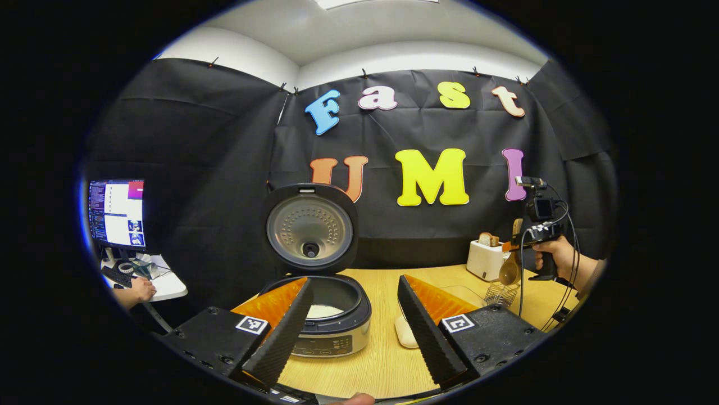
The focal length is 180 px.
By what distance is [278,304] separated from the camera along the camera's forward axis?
0.302 ft

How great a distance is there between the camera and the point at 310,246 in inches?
15.03

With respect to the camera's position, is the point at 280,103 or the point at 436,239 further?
the point at 280,103

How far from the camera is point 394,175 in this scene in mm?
794

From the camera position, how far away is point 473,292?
0.44 meters

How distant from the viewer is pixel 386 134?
0.81 metres

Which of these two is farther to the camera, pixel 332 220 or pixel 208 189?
pixel 208 189

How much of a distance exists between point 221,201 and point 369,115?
0.92 meters

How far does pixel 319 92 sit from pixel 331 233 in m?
1.10

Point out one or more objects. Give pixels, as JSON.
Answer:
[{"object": "wire chopstick holder", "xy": [500, 292]}, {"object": "lit monitor", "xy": [116, 214]}]

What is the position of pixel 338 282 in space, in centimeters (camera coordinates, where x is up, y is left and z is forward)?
(-19.3, 4.1, 35.4)

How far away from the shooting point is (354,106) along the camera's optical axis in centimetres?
87.4

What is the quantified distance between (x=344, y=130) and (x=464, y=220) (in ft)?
2.59

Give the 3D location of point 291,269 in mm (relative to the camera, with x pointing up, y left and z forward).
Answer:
(-173, 154, 371)

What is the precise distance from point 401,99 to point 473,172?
0.56 meters

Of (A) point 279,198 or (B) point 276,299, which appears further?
(A) point 279,198

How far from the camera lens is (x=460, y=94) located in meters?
0.66

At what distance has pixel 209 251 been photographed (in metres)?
0.62
